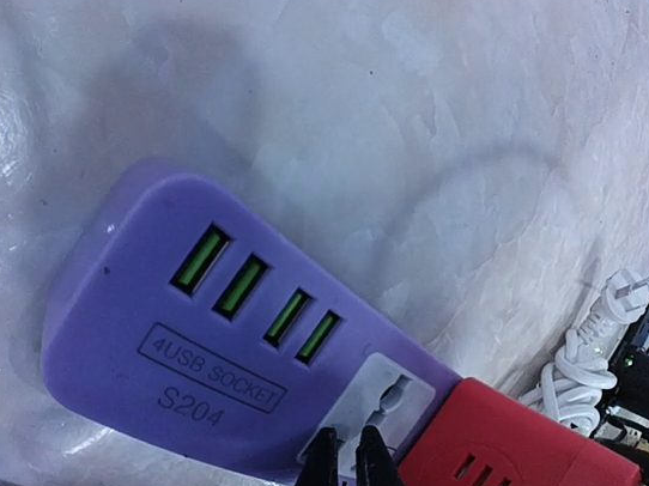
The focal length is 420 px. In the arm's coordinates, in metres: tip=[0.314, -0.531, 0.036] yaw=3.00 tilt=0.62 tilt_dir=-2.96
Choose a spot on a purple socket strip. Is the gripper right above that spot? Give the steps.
Purple socket strip: pixel (99, 316)
Where the gripper would land: (280, 377)
Gap right in the image: about -0.045 m
Gap up in the image: about 0.047 m
Image right, in the arm's axes = (cos(yaw), sin(yaw)) = (cos(3.00), sin(3.00)) = (-0.990, 0.141)
Image up, in the arm's axes = (-sin(yaw), cos(yaw)) = (-0.141, -0.990)
Move = gap right * image right + gap up * image up = -0.045 * (-0.990, 0.141) + 0.047 * (-0.141, -0.990) = (0.038, -0.053) m
Goal = tip + move = (0.314, -0.531) + (0.038, -0.053) = (0.352, -0.584) m
Distance to move = sqrt(0.038^2 + (-0.053)^2) = 0.065 m
Lined up (within 0.02 m)? 0.065 >= 0.02, so no
